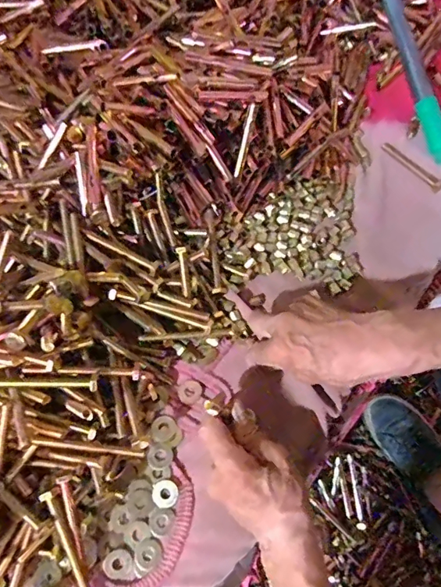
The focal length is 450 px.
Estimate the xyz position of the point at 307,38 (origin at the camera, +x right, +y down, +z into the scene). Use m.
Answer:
(0.124, -0.356, 0.636)

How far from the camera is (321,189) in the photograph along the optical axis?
0.563 m

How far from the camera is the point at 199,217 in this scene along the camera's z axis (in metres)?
0.550

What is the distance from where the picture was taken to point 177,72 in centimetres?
50.8

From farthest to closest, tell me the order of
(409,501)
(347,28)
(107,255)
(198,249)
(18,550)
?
(409,501) > (347,28) > (198,249) > (107,255) > (18,550)

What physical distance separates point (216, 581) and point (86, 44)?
63.8cm

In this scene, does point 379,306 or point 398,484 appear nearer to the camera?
point 379,306

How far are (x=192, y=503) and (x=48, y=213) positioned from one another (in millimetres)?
339

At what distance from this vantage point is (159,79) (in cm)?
51.2

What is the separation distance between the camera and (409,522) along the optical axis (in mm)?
714

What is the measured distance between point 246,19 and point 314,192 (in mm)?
226

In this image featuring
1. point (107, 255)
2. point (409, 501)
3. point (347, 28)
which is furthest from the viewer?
point (409, 501)

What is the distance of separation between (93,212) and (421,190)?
1.315 feet

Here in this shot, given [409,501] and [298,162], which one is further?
[409,501]

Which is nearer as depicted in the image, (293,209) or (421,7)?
(293,209)

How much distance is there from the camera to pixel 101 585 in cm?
39.7

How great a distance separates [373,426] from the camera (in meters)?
0.781

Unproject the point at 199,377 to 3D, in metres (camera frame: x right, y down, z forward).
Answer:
(-0.021, 0.090, 0.478)

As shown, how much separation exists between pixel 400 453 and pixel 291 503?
459 millimetres

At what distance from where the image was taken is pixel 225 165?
54.5cm

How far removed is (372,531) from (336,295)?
452 mm

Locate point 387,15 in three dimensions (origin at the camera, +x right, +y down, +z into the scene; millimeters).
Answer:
(230, -380, 619)

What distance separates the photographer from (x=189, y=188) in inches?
21.63
